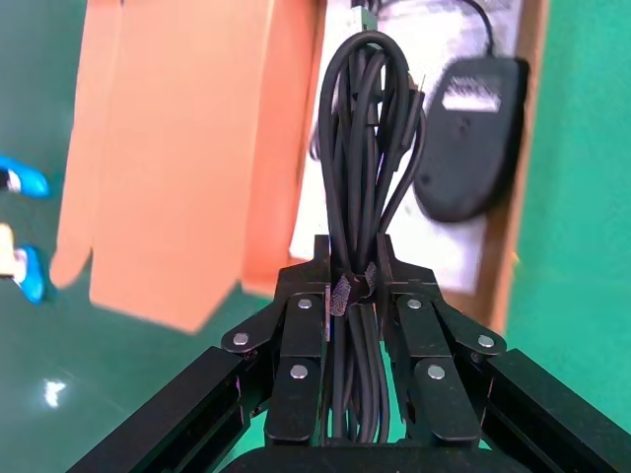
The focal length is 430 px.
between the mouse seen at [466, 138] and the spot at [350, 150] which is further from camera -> The farther one is the mouse seen at [466, 138].
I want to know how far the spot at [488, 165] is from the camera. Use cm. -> Looks like 25.8cm.
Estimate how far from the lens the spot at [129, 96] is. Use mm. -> About 383mm.
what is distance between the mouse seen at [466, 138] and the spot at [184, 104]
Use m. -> About 0.218m apart.
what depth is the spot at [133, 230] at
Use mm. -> Estimated at 373mm.
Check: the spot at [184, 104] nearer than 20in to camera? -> yes
